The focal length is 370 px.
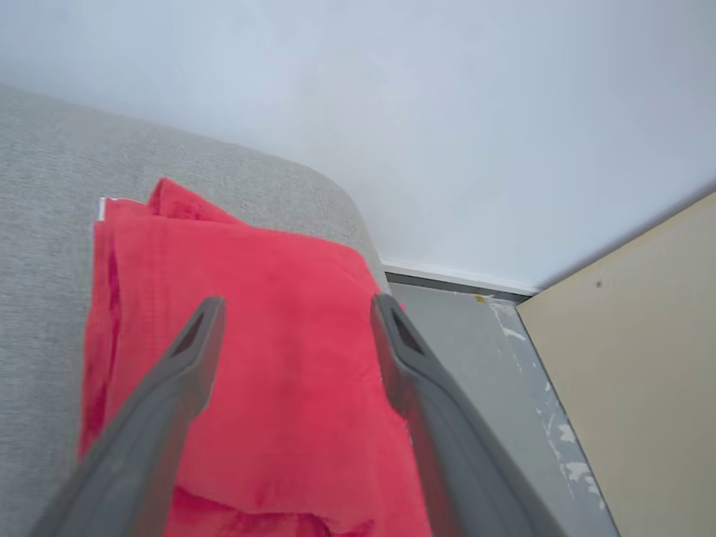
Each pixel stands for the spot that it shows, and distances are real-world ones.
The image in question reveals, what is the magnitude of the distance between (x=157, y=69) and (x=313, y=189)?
0.216 metres

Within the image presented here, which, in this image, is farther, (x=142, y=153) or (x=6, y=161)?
(x=142, y=153)

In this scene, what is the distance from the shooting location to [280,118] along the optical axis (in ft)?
1.537

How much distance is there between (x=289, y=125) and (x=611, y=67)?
1.407 feet

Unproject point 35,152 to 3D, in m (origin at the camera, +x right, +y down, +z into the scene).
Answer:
(-0.213, -0.079, 0.218)

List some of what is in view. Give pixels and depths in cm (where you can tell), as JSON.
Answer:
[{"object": "beige panel", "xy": [667, 357]}, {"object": "garment", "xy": [250, 357]}, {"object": "pale wall", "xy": [430, 111], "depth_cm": 51.8}]

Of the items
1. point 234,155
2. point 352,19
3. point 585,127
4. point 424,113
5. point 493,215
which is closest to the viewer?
point 234,155

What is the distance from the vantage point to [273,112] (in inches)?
18.18

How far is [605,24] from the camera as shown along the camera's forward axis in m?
0.476

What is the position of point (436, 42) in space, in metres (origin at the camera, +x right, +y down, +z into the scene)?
(0.089, -0.259, 0.448)

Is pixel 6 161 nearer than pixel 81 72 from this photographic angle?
Yes

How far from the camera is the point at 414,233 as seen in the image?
72.1cm

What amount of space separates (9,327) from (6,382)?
0.092 feet

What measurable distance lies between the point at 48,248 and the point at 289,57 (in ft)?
1.107

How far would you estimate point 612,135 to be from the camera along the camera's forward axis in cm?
62.7

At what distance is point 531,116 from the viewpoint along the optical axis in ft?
1.845

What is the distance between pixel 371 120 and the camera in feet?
1.661

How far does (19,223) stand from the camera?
183mm
